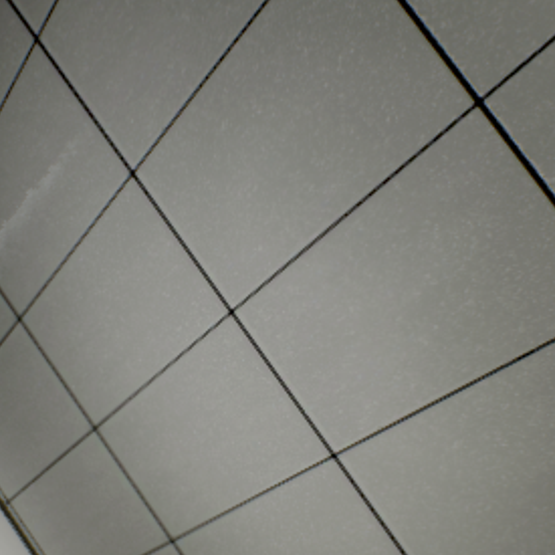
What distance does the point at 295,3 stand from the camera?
4.95 feet

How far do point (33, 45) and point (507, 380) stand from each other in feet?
5.23

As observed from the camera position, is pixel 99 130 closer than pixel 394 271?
No

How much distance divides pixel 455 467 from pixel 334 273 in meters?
0.56

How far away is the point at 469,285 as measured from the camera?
146 cm

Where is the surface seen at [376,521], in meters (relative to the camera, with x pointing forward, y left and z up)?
(1.73, -0.27, -0.68)

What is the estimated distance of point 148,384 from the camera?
2.04 metres

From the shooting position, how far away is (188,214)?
1797 mm

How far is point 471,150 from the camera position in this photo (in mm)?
1398

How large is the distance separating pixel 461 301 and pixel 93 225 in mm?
1122

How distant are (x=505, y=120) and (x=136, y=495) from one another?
5.53 feet

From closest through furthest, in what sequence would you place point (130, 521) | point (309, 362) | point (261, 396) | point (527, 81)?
point (527, 81) → point (309, 362) → point (261, 396) → point (130, 521)

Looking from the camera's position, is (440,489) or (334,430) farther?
(334,430)

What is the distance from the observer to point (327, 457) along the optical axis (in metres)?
1.76

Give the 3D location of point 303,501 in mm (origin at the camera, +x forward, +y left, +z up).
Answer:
(1841, -74, -662)

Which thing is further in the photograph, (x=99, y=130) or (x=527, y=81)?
(x=99, y=130)

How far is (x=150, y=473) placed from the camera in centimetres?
215

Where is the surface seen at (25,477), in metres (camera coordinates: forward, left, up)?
(2.55, 1.06, -0.84)

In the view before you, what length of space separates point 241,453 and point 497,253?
96 cm

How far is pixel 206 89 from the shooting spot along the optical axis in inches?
65.9

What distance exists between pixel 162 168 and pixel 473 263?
864 millimetres

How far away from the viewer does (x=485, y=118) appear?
1371 millimetres

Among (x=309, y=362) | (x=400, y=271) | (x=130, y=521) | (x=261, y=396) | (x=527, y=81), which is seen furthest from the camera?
(x=130, y=521)
